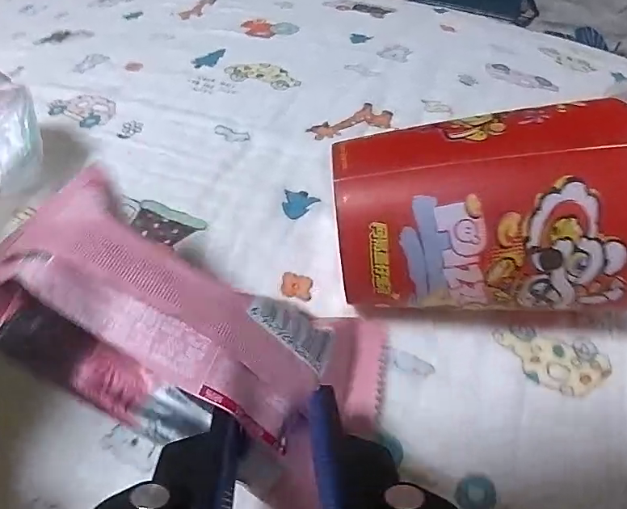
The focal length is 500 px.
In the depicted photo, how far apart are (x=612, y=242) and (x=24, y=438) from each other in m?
0.195

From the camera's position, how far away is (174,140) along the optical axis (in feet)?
0.808

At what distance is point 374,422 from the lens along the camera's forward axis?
0.149m

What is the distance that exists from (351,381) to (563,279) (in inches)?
2.93

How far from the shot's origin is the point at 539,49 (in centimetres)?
35.1

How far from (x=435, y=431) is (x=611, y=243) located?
0.079 meters

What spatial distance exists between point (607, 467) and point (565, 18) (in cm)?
95.9

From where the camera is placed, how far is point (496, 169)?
0.443ft

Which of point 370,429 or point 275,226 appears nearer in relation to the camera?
point 370,429

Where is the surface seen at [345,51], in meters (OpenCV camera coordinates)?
(0.023, -0.139, 0.322)

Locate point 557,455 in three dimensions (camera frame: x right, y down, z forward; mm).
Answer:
(81, 64, 140)

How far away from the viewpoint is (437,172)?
13.9 centimetres

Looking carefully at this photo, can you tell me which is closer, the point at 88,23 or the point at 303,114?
the point at 303,114

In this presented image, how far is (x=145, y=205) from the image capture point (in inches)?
8.38

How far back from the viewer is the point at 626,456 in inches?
5.42

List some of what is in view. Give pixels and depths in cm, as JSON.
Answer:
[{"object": "red printed cup", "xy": [504, 206], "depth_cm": 13.3}, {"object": "pink wrapper", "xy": [157, 311], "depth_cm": 11.6}]

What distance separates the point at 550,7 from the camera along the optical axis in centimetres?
83.1

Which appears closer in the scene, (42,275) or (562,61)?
(42,275)
